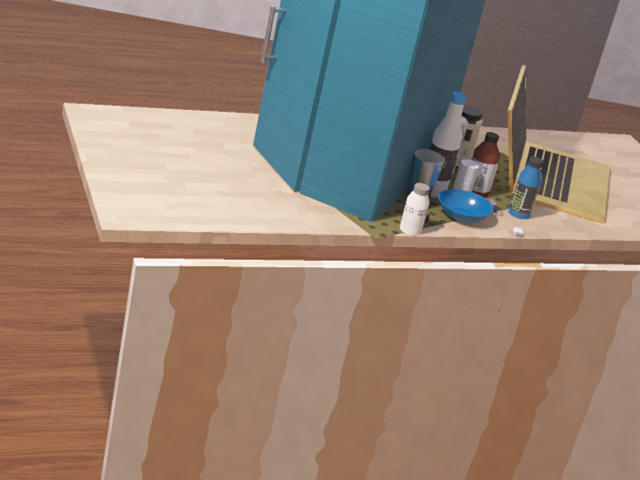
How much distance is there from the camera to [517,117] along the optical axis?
281.3 centimetres

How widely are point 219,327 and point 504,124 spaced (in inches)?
100.75

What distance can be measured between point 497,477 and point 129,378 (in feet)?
2.71

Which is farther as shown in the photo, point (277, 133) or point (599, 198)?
point (599, 198)

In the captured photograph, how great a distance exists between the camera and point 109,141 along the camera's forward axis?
103.02 inches

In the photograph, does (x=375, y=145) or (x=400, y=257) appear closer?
(x=375, y=145)

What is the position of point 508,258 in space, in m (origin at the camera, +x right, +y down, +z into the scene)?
(0.681, 0.067, 4.496)

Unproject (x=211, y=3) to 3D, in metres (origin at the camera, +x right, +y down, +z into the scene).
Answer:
(-0.510, -1.112, 5.854)

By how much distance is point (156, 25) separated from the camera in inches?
228.89

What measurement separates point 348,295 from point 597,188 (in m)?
0.97

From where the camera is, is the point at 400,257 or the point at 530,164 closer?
the point at 530,164

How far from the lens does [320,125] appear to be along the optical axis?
250.2cm

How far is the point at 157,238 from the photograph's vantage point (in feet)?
7.69

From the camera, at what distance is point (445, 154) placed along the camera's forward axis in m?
2.65

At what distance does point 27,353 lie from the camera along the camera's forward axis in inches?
135.28

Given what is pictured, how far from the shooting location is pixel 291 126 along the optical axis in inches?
101.16

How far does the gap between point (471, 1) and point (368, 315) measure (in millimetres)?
794

